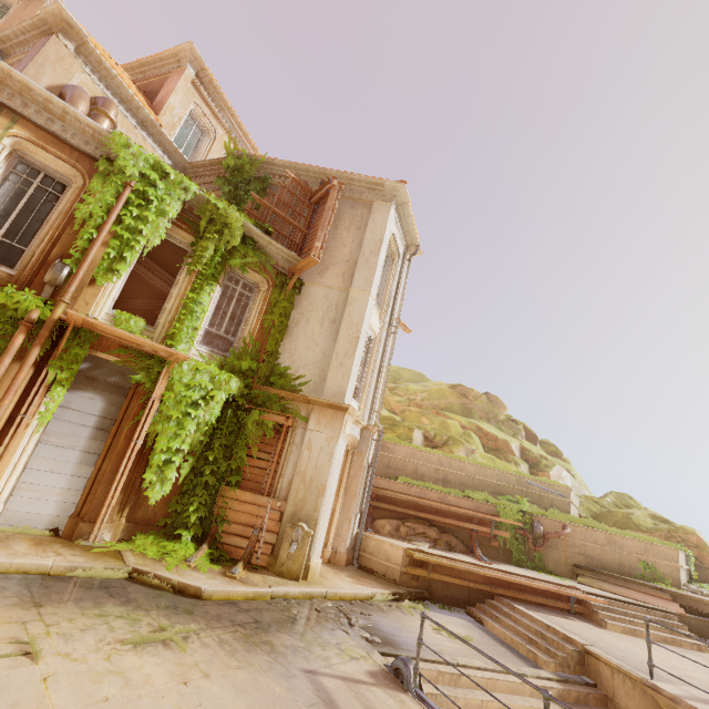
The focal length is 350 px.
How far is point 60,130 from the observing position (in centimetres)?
835

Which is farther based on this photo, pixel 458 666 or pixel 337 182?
pixel 337 182

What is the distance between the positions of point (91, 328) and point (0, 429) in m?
2.54

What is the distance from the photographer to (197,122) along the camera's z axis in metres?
15.6

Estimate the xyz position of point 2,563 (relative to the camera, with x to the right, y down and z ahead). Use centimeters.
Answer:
(-580, 344, 585)

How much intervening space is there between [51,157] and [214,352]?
5.88 metres

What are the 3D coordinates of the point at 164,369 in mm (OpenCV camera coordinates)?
(-4844, 381, 9039)

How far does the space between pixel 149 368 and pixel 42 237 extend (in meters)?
3.70

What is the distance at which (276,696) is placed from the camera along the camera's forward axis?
174 inches

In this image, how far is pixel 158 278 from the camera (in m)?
13.5

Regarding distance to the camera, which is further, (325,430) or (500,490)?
(500,490)

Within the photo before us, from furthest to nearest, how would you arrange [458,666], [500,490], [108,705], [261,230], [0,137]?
[500,490]
[261,230]
[0,137]
[458,666]
[108,705]

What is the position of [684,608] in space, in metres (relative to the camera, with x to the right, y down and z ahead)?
(10.85, 8.37, 11.67)

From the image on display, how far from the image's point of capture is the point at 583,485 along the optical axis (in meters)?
25.3

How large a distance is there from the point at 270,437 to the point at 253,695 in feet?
21.3

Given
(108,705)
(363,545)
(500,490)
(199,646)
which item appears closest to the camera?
(108,705)

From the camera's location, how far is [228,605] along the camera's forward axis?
675 centimetres

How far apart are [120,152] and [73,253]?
2.78 metres

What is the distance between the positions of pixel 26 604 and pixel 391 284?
13.1m

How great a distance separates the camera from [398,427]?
2014 centimetres

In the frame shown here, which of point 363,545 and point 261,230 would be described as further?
point 363,545

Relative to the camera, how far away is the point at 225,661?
4.89 metres

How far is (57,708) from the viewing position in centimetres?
344
